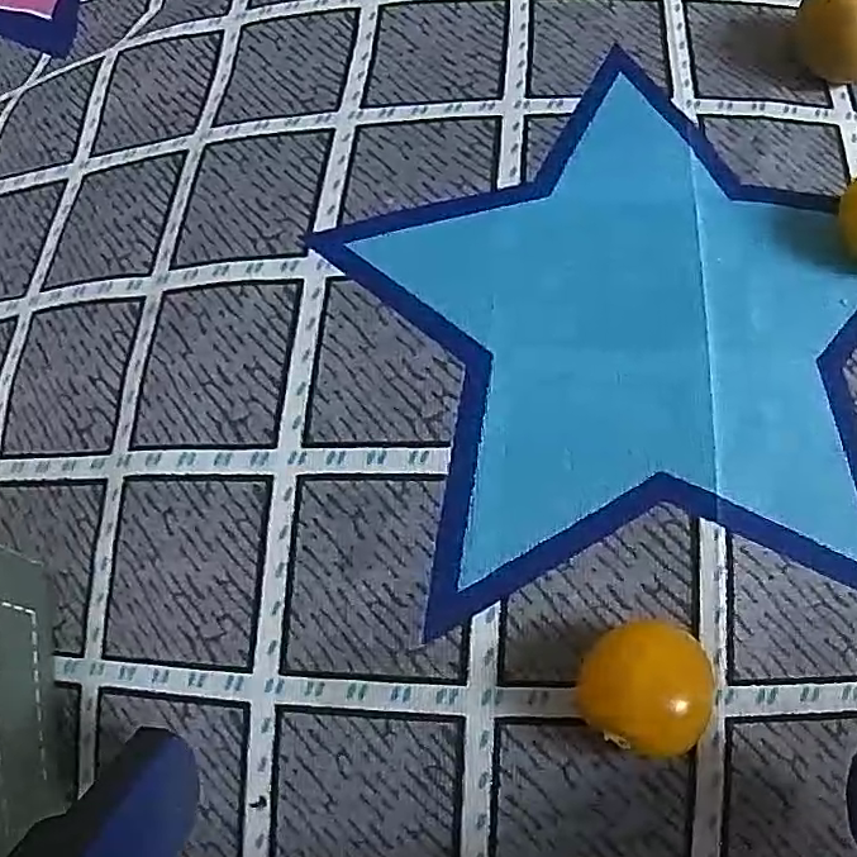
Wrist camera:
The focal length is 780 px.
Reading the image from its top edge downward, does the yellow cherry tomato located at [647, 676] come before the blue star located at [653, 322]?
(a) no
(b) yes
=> (a)
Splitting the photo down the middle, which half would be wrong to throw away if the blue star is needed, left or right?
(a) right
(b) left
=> (a)
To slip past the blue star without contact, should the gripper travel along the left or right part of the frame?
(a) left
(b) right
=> (a)
